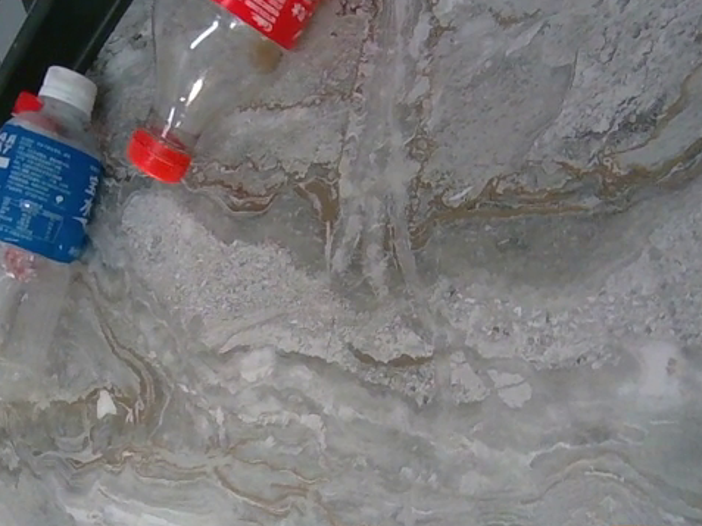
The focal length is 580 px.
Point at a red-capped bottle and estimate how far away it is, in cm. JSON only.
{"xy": [222, 40], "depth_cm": 26.3}
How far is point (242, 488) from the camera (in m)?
0.29
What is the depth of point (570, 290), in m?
0.20
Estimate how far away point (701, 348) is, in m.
0.17
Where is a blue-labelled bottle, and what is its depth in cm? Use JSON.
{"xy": [16, 240], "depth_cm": 33.9}
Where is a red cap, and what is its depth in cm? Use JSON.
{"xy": [150, 155], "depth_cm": 27.3}
